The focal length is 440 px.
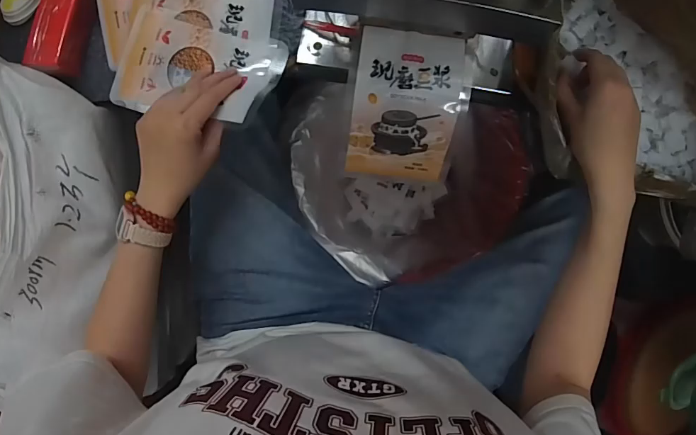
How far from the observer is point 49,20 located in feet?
1.151

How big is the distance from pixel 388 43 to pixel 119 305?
1.128 feet

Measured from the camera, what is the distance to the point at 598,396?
27.45 inches

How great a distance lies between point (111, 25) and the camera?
0.375 meters

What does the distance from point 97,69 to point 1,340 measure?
1.073 ft

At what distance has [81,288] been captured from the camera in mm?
401

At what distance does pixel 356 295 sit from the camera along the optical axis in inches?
21.78

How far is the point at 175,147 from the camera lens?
1.145 feet

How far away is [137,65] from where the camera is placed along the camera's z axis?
1.271ft

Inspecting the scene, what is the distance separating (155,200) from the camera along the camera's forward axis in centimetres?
36.6

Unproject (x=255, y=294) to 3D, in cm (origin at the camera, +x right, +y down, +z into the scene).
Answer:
(-10.8, 9.3, 50.4)

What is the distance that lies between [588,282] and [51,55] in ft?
1.854

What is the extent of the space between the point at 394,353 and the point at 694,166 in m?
0.355

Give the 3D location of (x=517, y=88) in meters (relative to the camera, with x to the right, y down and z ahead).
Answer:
(0.173, -0.126, 0.407)

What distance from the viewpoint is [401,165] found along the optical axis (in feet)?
1.383

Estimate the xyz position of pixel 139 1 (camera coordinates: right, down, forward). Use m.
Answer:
(-0.215, -0.216, 0.371)

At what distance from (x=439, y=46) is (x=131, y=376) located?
1.410 ft
